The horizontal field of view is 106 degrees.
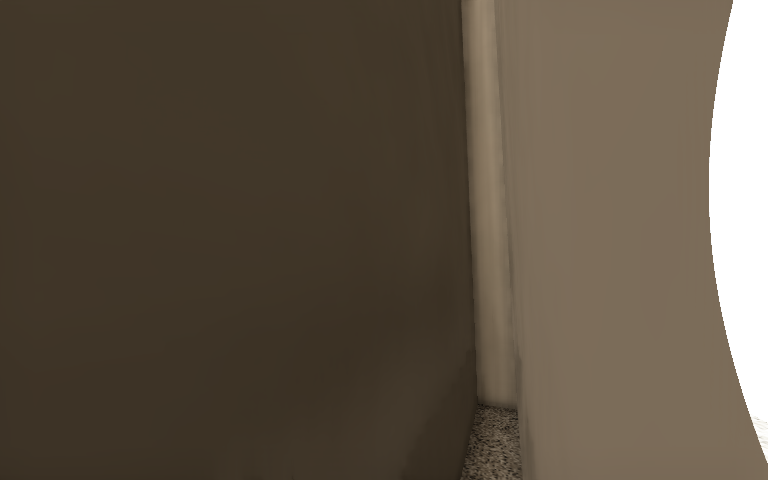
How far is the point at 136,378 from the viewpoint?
0.306 ft

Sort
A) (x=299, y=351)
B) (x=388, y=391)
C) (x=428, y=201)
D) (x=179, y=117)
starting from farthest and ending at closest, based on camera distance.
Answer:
(x=428, y=201) > (x=388, y=391) > (x=299, y=351) > (x=179, y=117)

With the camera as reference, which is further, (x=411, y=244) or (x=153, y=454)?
(x=411, y=244)

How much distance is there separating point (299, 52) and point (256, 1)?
3.4 cm

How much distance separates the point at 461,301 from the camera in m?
0.749

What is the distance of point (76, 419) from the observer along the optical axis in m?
0.080

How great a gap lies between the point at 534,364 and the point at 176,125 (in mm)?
170

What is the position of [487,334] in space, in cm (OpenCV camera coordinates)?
(34.8, 31.8, 98.0)

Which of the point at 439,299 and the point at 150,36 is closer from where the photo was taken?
the point at 150,36

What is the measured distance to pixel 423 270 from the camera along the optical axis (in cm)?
42.2

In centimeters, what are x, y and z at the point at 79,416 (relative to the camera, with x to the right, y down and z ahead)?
(-8.4, 4.9, 8.1)

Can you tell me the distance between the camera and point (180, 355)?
0.348 feet

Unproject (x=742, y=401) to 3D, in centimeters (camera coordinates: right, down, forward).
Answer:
(1.5, 0.7, 1.2)

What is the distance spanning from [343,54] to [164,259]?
20.7cm

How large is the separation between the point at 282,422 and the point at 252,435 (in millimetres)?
20

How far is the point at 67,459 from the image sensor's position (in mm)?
78

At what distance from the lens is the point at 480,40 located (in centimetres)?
110.8

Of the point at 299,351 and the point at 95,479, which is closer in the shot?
the point at 95,479

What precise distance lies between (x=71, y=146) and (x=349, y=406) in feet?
0.681

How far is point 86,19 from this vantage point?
0.284 ft

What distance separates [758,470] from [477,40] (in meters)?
1.388

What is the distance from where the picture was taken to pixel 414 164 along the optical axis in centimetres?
40.8

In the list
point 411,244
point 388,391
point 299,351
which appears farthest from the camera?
point 411,244
